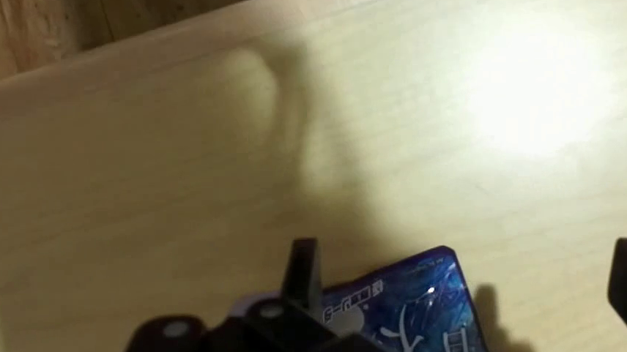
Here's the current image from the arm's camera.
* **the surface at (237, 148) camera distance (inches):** 10.8
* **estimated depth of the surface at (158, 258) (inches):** 10.8
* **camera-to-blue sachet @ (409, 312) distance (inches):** 9.7
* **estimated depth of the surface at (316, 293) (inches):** 5.2
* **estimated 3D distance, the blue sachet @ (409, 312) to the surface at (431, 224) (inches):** 1.7
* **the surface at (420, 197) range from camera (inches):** 10.2
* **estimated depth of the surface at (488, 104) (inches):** 10.2
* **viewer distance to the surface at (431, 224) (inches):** 10.1
